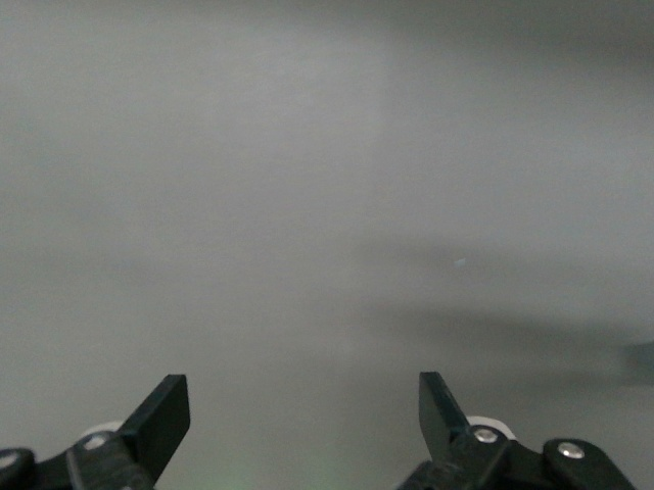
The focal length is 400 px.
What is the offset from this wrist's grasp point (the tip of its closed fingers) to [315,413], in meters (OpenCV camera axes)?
(-0.012, 0.183, 0.422)

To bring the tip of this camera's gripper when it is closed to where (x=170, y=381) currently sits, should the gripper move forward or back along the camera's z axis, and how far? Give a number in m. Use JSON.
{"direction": "back", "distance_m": 0.020}

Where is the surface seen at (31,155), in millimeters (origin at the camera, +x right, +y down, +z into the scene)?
(-410, -129, 539)

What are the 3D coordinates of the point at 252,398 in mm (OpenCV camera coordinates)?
(-116, 224, 593)

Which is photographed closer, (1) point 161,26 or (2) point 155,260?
(1) point 161,26

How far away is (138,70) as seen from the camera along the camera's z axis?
0.495m

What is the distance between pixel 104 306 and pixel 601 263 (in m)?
0.682

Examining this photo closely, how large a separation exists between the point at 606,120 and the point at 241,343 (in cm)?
54.1

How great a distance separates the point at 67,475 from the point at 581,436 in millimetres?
647

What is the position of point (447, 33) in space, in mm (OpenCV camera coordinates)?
(133, -246, 446)

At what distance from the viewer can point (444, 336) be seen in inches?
21.06

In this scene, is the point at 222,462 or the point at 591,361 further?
the point at 222,462

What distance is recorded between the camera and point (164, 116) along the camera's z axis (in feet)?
1.657

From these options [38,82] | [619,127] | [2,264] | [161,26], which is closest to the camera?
[619,127]

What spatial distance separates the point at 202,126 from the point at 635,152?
51.9 centimetres

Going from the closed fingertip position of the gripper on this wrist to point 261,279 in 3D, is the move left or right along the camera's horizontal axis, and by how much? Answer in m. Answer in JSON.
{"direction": "left", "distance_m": 0.085}

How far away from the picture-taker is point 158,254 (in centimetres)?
55.3

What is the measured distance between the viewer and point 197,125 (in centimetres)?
50.3

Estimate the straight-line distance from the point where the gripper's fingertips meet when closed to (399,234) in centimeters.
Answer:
36.7

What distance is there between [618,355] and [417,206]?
332 mm

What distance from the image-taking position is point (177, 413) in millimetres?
142

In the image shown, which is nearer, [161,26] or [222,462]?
[161,26]

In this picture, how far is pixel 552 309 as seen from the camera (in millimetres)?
510

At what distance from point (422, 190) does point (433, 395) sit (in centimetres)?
39.1

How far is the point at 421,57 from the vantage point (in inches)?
17.92

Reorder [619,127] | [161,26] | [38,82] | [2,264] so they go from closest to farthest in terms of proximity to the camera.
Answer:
1. [619,127]
2. [161,26]
3. [38,82]
4. [2,264]

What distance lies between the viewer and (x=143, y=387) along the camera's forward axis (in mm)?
611
